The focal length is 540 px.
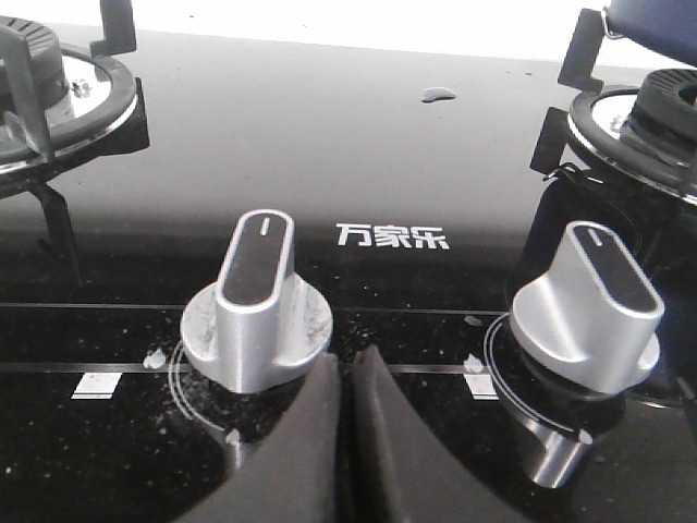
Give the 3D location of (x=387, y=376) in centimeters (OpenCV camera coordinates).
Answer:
(0.7, 2.6, 10.1)

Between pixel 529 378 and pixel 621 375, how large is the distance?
2.9cm

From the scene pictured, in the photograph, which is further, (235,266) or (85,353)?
(85,353)

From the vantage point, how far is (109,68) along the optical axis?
1.174 ft

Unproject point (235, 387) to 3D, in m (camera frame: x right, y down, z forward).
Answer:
(-0.030, 0.039, 0.142)

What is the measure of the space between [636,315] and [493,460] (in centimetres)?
5.6

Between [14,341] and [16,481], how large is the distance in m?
0.053

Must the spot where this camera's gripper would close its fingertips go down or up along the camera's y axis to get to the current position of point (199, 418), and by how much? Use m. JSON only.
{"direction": "down", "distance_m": 0.019}

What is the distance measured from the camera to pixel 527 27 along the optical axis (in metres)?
0.549

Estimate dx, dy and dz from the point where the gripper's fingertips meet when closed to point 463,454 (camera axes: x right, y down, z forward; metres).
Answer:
(0.033, 0.028, 0.036)

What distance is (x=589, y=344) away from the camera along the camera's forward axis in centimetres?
15.2

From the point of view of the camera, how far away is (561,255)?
169 mm

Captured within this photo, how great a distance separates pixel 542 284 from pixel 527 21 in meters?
0.459

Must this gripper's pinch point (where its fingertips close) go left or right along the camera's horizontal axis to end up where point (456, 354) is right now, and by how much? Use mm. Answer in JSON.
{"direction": "right", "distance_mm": 37}

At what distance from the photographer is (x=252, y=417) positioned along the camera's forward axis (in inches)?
6.21

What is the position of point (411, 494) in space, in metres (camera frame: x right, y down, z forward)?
(0.008, 0.031, 0.066)

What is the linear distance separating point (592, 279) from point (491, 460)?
5.8cm

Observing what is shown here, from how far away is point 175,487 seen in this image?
14.0cm

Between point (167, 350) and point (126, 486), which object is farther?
point (167, 350)

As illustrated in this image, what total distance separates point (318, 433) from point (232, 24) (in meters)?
0.518

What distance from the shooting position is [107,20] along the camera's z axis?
14.30 inches

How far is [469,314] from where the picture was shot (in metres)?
0.200

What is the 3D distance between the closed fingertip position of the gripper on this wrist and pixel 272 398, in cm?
5.5

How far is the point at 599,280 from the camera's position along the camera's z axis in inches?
5.98
